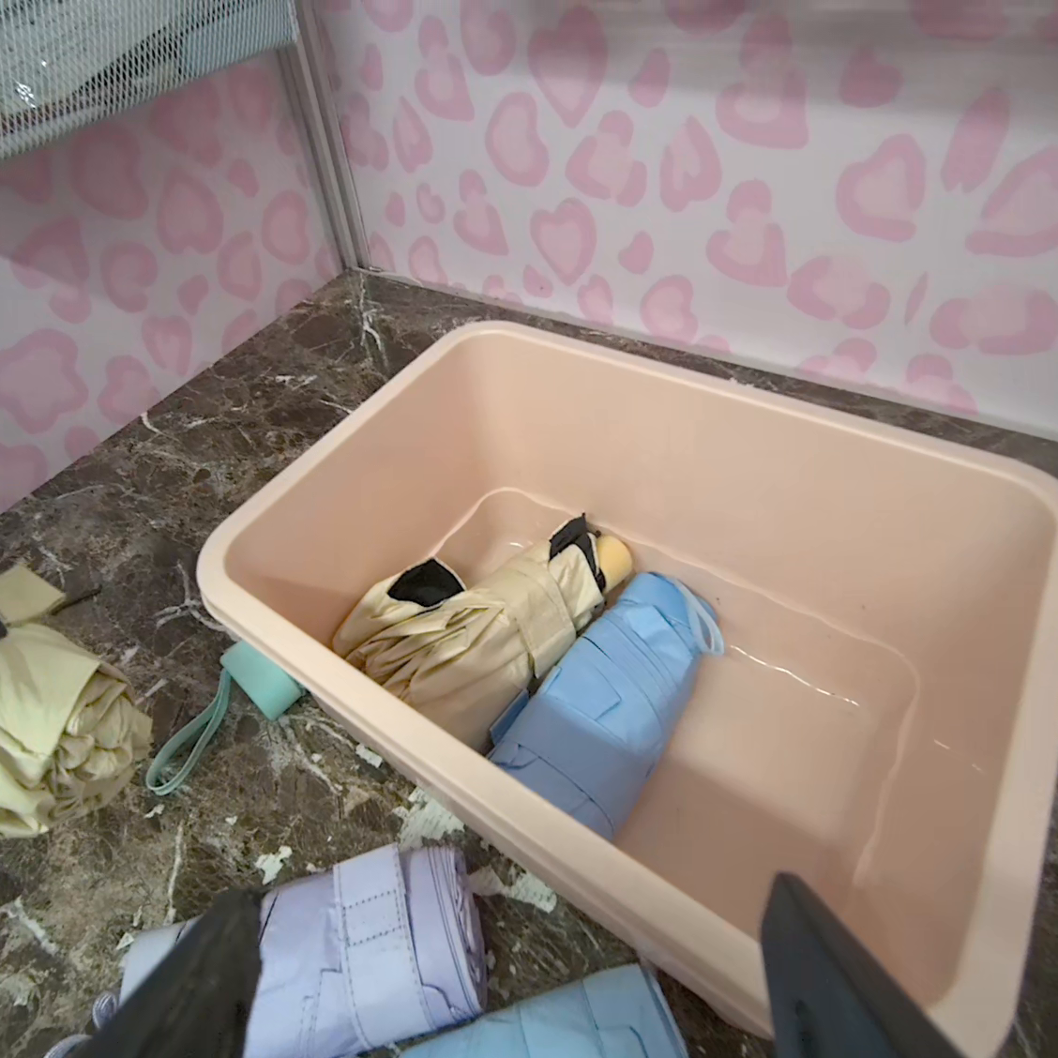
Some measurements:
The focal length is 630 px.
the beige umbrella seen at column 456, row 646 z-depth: 30.2 centimeters
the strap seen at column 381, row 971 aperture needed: 3.0 centimeters
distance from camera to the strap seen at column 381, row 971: 25.8 centimeters
